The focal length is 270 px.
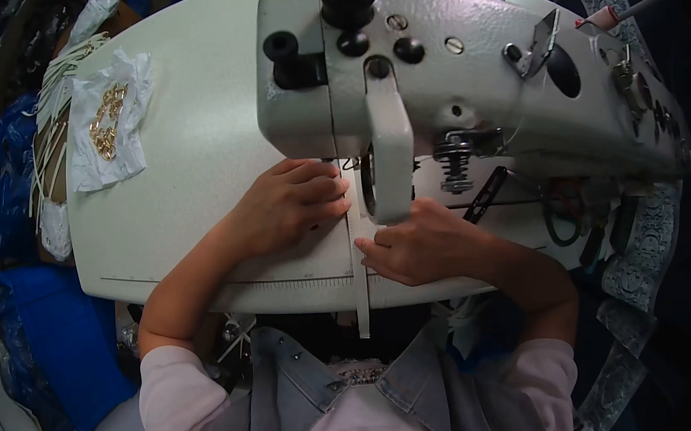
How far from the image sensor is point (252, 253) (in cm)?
25.0

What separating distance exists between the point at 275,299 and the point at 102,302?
36.51 inches

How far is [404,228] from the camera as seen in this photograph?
23.5 cm

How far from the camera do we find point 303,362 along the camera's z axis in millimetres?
301

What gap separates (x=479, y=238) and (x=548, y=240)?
18.9 cm

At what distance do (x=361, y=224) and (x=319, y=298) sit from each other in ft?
0.350

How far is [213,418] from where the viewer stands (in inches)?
7.15

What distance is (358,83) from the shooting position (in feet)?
0.269

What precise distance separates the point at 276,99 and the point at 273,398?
31.4 cm

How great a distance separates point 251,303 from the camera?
0.325 meters

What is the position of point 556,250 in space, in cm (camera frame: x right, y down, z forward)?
(33.3, 5.5, 31.4)

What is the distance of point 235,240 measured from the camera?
0.247 metres

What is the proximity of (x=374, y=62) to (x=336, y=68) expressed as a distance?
14 mm

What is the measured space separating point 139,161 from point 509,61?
1.398 feet

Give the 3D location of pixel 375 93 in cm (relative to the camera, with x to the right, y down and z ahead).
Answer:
(1.1, -4.1, 8.2)

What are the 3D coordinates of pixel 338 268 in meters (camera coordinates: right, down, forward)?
(-0.008, 0.064, 0.316)

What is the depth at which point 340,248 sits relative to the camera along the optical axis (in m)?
0.314

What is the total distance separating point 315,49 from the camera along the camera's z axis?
8.0 cm
